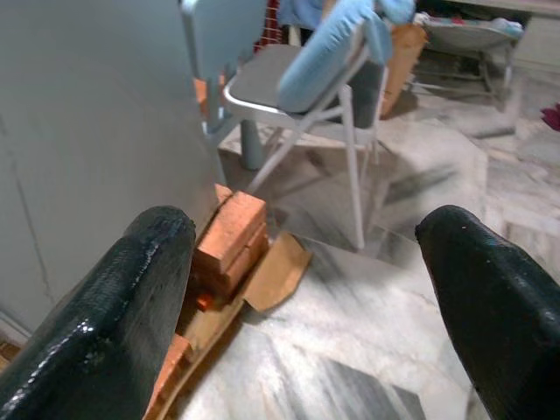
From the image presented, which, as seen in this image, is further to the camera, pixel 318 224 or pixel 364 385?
pixel 318 224

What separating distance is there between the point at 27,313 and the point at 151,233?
1.520 feet

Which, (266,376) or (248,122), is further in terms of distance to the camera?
(248,122)

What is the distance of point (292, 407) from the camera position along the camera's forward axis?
77.3 cm

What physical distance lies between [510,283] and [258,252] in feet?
3.021

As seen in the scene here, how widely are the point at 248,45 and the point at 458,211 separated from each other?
97.0cm

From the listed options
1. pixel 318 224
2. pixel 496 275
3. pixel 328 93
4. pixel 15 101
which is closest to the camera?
pixel 496 275

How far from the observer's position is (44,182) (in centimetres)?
40.1

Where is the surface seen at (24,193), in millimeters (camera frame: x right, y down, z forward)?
(-278, -14, 384)

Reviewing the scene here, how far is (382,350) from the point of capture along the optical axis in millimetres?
853

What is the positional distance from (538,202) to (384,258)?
0.616 metres

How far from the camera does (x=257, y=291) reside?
0.881 metres

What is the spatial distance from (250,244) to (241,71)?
17.93 inches

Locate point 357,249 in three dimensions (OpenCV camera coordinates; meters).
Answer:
(0.226, 0.127, 1.048)

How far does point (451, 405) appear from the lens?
77.9cm

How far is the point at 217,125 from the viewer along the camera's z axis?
96.8cm

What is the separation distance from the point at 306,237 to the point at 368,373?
41.2 cm

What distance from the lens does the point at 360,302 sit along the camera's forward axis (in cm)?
93.4

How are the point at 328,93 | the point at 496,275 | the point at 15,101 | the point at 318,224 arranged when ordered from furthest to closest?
the point at 318,224
the point at 328,93
the point at 15,101
the point at 496,275

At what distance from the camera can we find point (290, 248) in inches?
38.87

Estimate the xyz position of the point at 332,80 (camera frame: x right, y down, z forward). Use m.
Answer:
(0.099, -0.243, 0.682)

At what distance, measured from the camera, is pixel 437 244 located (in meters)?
0.094

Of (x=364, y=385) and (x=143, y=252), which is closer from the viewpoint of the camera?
(x=143, y=252)
